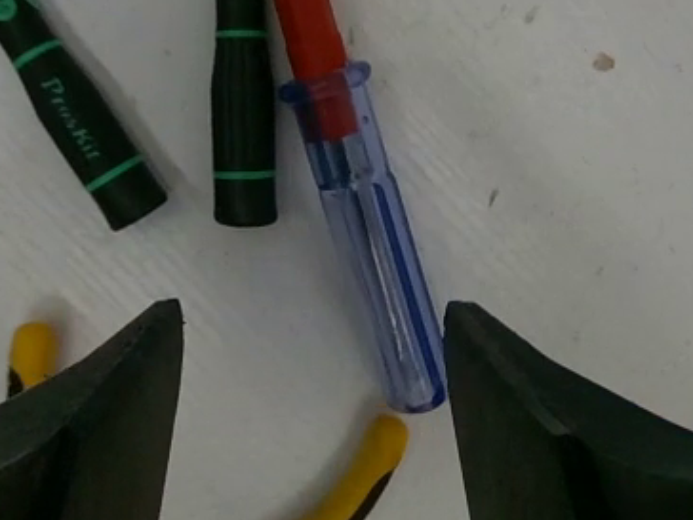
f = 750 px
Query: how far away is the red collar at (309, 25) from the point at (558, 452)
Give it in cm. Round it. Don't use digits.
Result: Thirteen centimetres
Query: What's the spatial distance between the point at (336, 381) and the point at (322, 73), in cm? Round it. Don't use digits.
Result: Nine centimetres
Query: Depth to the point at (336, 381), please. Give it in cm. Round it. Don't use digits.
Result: Twenty-two centimetres
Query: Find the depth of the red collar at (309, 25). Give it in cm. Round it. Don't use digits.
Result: Eighteen centimetres
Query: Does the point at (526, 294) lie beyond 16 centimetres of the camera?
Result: Yes
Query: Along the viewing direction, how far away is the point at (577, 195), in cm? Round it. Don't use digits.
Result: Twenty-one centimetres
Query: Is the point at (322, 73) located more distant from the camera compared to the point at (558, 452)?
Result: Yes
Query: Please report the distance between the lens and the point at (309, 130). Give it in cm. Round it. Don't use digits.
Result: Nineteen centimetres
